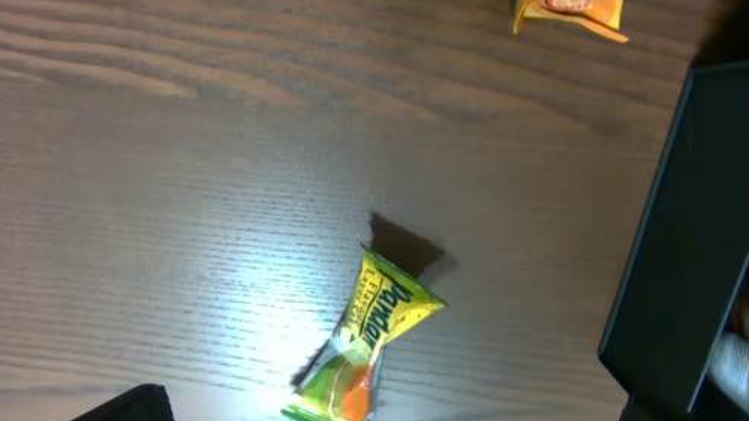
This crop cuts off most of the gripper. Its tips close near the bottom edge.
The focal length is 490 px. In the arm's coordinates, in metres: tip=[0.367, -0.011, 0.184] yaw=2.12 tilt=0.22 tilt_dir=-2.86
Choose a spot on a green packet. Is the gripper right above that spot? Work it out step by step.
Green packet: at (393, 301)
Spot straight below the gripper: (370, 218)
Offset right in the image ≈ 0.011 m
Offset up in the image ≈ -0.039 m
Image right, in the arm's axes = (cos(yaw), sin(yaw)) = (cos(2.12), sin(2.12)) = (-0.522, 0.853)
Image up, in the arm's axes = (-sin(yaw), cos(yaw)) = (-0.853, -0.522)
Move = offset right × image right + offset up × image up = 0.011 × (-0.522, 0.853) + (-0.039) × (-0.853, -0.522) = (0.028, 0.030) m
New position = tip + move = (0.367, -0.011) + (0.028, 0.030) = (0.395, 0.019) m
Distance to move = √(0.028² + 0.030²) = 0.041 m
Lined up (within 0.02 m)? 0.041 ≥ 0.02, so no
